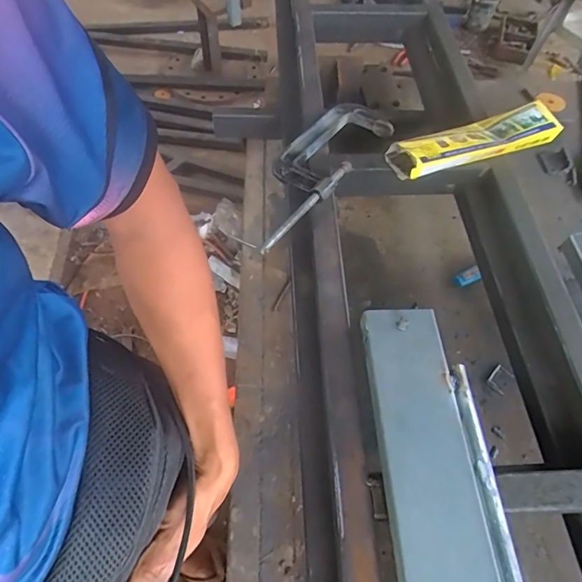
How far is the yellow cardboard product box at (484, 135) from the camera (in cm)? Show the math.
Endpoints: (390, 168), (555, 117)
Actual size ≈ 29.8 cm
Size in the image = √((555 - 390)² + (168 - 117)²) = 173 px
Focal length ≈ 450 px
Depth = focal length · actual size / size in the image = 450 · 29.8 / 173 = 77.5 cm
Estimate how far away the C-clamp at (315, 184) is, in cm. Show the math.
Endpoints: (260, 252), (392, 123)
Actual size ≈ 30.1 cm
Size in the image = √((392 - 260)² + (252 - 123)²) = 185 px
Depth = focal length · actual size / size in the image = 450 · 30.1 / 185 = 73.2 cm
